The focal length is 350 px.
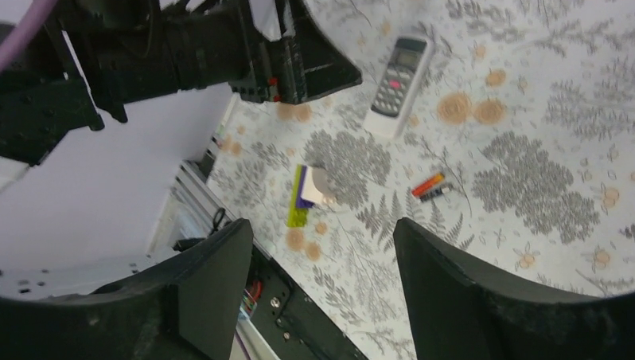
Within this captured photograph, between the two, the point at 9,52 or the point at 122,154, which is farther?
the point at 122,154

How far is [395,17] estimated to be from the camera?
1.543 ft

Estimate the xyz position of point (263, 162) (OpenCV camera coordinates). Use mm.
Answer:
(-95, -31, 611)

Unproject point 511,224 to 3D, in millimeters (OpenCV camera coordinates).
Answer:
(209, 48, 365)

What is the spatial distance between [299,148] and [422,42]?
24.2 cm

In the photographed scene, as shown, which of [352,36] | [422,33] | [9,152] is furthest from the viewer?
[352,36]

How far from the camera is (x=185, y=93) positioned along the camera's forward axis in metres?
0.691

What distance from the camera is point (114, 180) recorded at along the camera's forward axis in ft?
2.274

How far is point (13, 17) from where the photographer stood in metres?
0.475

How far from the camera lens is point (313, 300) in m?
0.522

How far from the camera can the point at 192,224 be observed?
0.732 m

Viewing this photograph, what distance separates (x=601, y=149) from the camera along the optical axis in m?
0.322

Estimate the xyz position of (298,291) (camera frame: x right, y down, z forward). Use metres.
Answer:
(-0.029, 0.175, 0.540)

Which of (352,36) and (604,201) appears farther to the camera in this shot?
(352,36)

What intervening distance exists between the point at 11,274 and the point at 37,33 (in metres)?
0.286

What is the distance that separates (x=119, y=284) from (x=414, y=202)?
391 mm

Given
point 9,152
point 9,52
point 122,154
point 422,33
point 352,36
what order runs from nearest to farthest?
point 9,52 < point 9,152 < point 422,33 < point 352,36 < point 122,154

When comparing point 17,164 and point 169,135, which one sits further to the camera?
point 169,135

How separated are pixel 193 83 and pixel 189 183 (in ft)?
1.679

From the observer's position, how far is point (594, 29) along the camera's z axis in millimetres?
333

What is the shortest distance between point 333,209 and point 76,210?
52.1cm

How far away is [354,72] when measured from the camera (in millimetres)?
316

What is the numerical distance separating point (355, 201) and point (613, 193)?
285 mm
